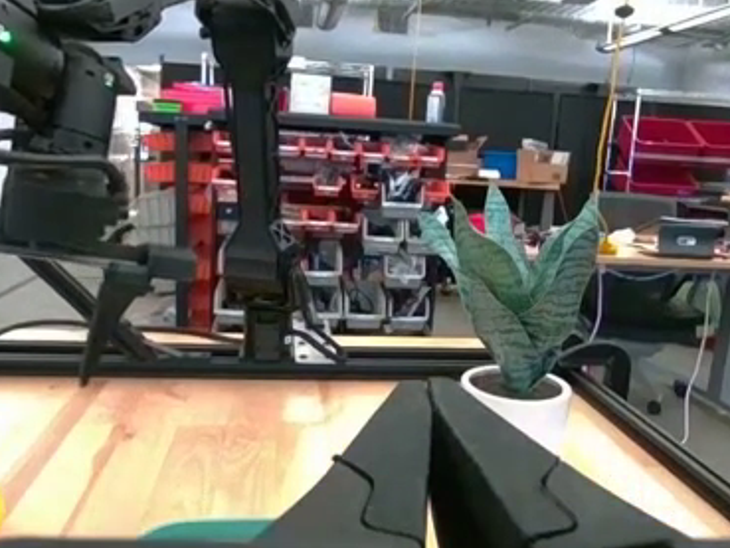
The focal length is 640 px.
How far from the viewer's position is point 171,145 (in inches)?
106.88

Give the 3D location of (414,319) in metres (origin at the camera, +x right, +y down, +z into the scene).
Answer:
(0.188, 0.174, 2.441)

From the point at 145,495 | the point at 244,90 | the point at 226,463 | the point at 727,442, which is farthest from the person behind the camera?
the point at 727,442

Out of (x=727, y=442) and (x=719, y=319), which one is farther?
(x=719, y=319)

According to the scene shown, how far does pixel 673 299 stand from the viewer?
3.106 meters

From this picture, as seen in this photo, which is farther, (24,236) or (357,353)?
(357,353)

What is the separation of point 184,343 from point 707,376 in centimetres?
307.3

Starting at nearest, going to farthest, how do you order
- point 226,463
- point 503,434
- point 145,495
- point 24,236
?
point 503,434
point 24,236
point 145,495
point 226,463

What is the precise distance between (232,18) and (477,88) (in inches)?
174.34

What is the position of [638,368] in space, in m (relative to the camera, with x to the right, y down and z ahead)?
(1.437, 0.500, 3.357)

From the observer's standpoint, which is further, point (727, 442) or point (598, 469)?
point (727, 442)

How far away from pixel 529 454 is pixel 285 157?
234.9 cm

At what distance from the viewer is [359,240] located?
2386 millimetres

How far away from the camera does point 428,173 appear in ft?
7.825

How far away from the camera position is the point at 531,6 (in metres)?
4.906

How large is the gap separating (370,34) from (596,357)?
4.531 m

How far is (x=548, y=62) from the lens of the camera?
4978mm

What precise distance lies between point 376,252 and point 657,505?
1.896 metres

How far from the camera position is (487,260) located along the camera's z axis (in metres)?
0.493

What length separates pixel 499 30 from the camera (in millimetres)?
4949

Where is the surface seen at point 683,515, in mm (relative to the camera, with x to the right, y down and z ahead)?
(245, 186, 485)

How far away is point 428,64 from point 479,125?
627 mm

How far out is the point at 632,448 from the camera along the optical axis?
0.602 metres
